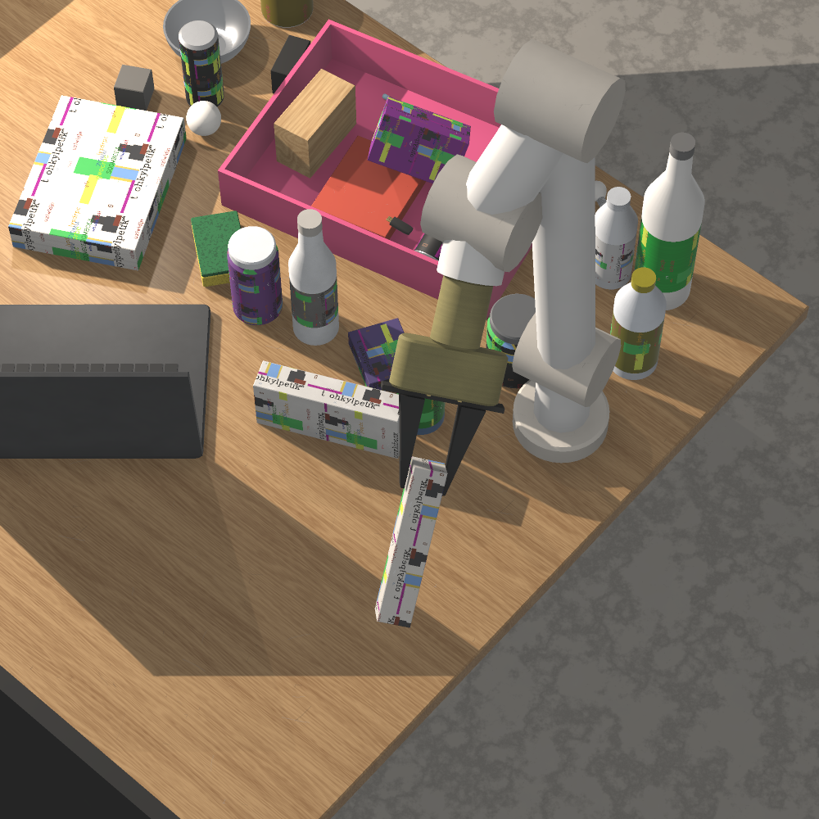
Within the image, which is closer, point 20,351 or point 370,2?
point 20,351

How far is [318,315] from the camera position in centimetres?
303.8

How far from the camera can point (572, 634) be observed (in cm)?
386.4

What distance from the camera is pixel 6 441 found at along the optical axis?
2.96 meters

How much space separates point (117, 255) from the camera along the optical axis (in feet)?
10.30

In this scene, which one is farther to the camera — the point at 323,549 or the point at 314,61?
the point at 314,61

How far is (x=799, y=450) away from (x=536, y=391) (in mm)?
1217

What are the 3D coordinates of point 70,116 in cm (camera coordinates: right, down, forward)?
(-46.0, -39.7, 324.1)

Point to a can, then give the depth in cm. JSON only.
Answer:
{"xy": [201, 62], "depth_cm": 321.5}

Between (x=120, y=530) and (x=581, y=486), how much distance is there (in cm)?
57.3

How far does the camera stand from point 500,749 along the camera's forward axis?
375.5cm

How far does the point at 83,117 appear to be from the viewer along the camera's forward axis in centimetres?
324.0

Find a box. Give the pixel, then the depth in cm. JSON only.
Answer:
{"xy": [410, 542], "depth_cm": 258.0}

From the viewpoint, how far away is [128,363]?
10.055 feet

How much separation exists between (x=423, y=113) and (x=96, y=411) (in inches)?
24.91

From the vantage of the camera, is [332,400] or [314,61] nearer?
[332,400]

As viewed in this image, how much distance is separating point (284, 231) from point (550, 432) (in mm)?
481

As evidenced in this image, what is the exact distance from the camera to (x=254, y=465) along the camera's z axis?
2996mm

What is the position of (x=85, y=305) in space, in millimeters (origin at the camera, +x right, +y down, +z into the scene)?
(-422, -135, 3113)
